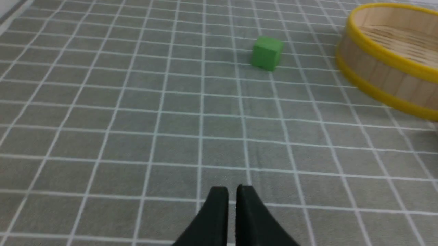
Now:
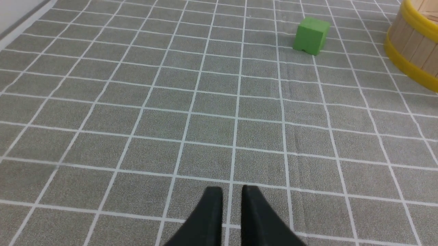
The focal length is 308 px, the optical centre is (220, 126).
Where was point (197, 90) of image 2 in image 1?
[161, 110]
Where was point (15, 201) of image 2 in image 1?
out of view
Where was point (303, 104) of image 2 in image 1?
[262, 120]
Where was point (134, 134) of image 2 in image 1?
[101, 158]
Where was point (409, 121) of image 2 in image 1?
[359, 133]
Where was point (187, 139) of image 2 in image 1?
[153, 161]
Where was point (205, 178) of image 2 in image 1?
[173, 199]
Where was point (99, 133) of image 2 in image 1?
[65, 160]
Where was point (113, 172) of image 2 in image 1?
[82, 197]
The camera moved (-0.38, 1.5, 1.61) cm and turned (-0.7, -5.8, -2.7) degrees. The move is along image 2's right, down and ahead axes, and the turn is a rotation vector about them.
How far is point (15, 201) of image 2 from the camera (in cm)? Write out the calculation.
In image 1: out of view, so can't triangulate
Depth ≈ 23.3 cm
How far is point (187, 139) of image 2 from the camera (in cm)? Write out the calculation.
In image 1: (153, 161)
Lens distortion: small
With the camera's turn undone = (153, 161) rotated by (0.7, 5.8, 2.7) degrees = (184, 154)
Parallax in y = 154 - 139 = 15 px
Pixels from centre = 154 - 126 = 28 px
Depth = (focal length * move down - pixels from centre * move ahead) / parallax = (308 * 1.5 - 28 * 1.61) / 15 = (462 - 45.08) / 15 = 416.92 / 15 = 27.8 cm
